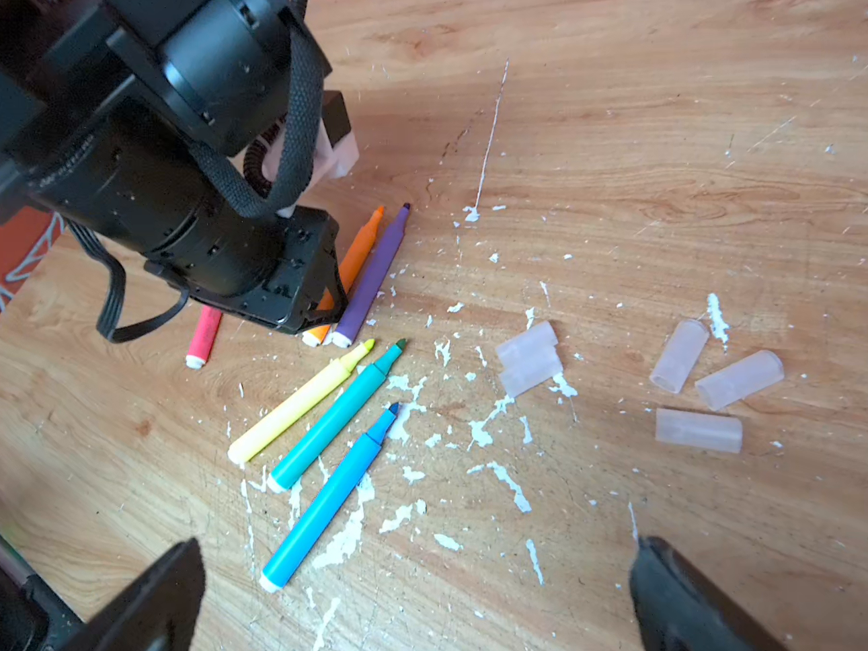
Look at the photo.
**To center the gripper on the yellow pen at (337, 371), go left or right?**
left

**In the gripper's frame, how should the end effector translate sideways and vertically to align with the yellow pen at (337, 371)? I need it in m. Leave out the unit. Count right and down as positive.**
(-0.060, 0.090)

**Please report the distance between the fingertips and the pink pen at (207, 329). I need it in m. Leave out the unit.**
0.349

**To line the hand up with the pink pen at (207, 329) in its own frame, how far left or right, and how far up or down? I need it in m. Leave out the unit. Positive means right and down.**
(-0.186, 0.102)

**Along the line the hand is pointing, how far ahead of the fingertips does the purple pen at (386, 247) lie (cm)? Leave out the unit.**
27.7

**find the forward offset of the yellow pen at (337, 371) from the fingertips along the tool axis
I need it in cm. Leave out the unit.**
20.1

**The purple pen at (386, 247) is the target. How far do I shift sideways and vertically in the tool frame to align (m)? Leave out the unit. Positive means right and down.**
(-0.029, 0.033)

